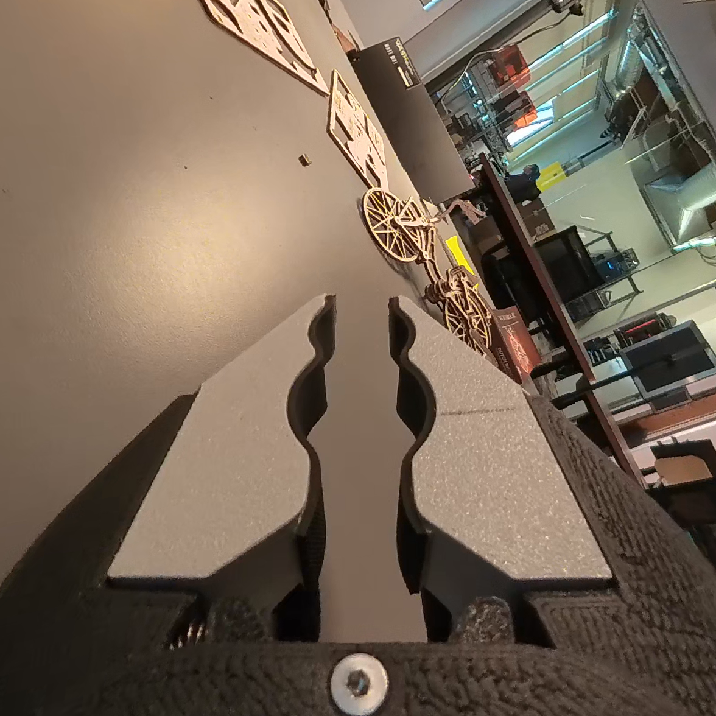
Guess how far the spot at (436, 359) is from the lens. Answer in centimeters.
10.6 cm.
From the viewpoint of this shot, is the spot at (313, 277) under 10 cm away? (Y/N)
N.
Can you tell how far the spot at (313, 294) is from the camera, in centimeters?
24.8 cm.
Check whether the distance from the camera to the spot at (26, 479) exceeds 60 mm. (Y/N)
Y.
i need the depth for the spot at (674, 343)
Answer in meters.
2.026 m.
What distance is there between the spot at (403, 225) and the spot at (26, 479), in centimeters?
33.9 cm.
